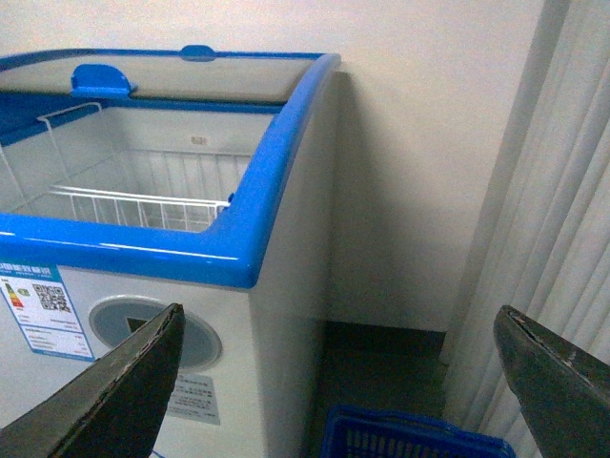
[request] Forward gap along the gripper's axis between gripper tips and the blue-and-white sticker located at (x=42, y=310)? [mm] No need to be exact. Digits only.
[reply] 159
[request] Please report the left/right offset of the blue-and-white sticker located at (x=42, y=310) from the gripper. [mm] No need to be exact. Digits only. Use signs: + is right.
[reply] -225
[request] From the wrist camera, does the round vent located at (x=152, y=328) show up left or right of the gripper?
[reply] left
